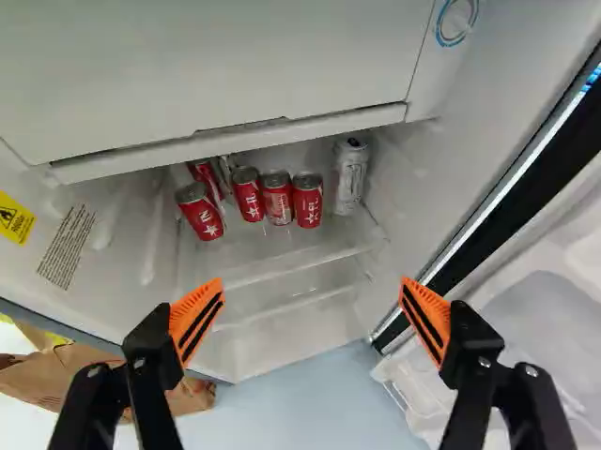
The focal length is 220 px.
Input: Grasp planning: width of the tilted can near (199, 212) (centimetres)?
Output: 5.2 cm.
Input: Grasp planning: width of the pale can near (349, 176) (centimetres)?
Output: 4.7 cm.
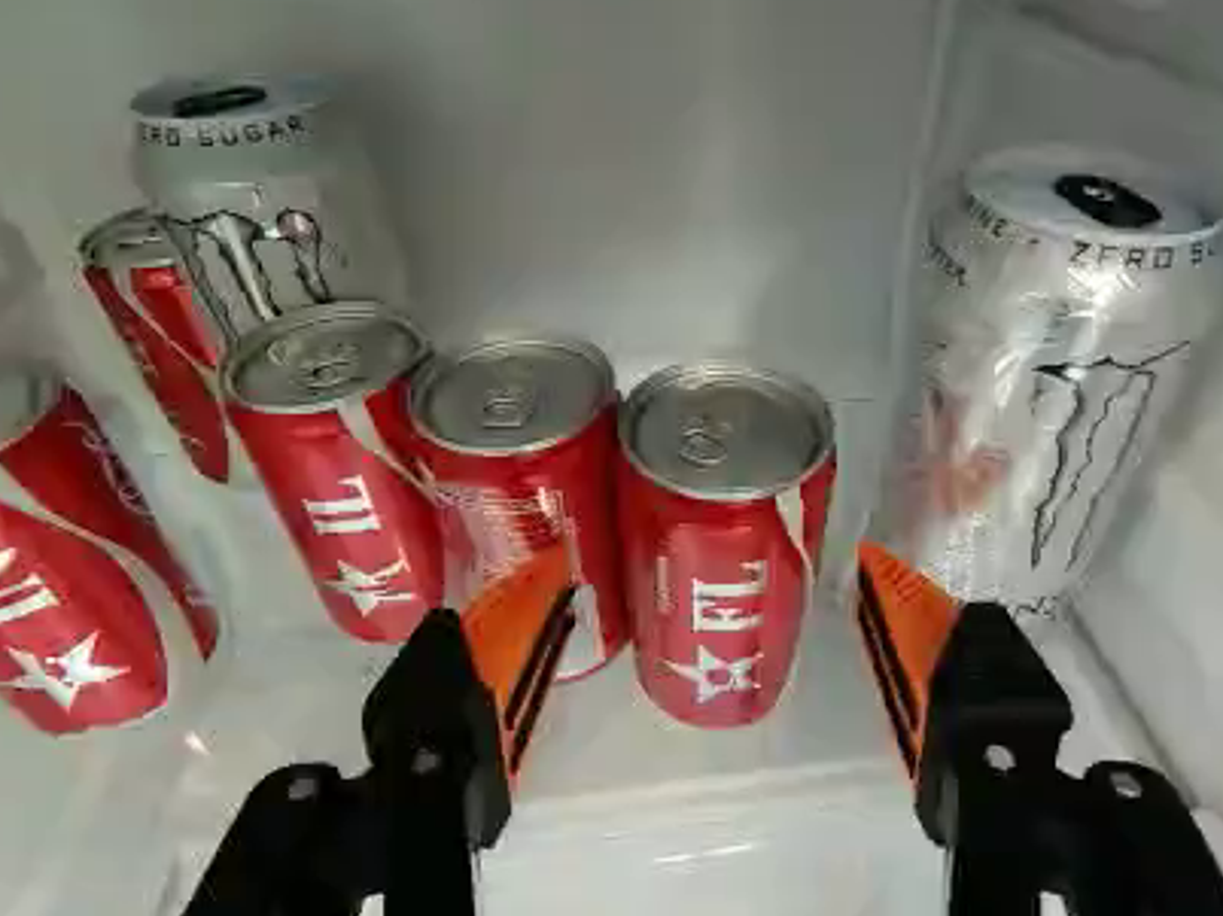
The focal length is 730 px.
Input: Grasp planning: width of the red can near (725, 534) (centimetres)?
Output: 4.9 cm.
